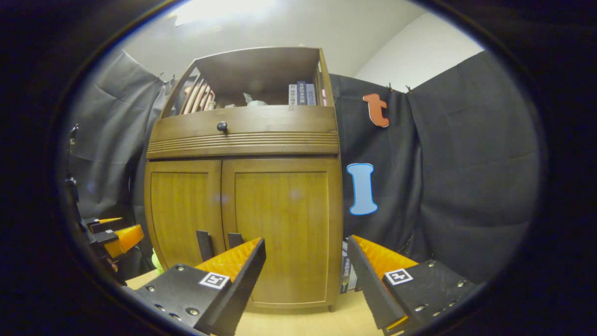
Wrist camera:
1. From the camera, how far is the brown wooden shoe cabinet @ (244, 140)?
It's roughly 404 mm from the lens.
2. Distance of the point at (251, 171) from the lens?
Looks like 387 mm.
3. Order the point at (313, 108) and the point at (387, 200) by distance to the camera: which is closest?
the point at (313, 108)
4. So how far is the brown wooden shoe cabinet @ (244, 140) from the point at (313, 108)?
My estimate is 226 mm.
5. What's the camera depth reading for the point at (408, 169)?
About 800 mm from the camera.
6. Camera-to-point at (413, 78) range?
The point at (413, 78) sits about 887 mm away.
